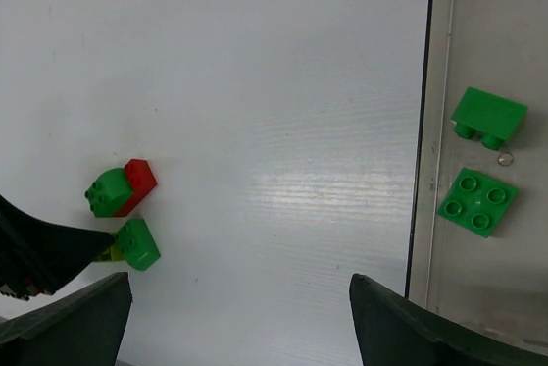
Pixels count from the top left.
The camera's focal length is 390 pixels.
Comparing the red lego seen at <141, 179> and the green lego seen at <485, 115>, the object at the greater distance from the gripper's fingertips is the red lego.
To reach the green brick seen at <139, 249>, the green lego seen at <485, 115> would have to move horizontally in the image, toward the left.
the green lego seen at <485, 115> is the destination; in depth from the camera, the green brick seen at <139, 249> goes closer
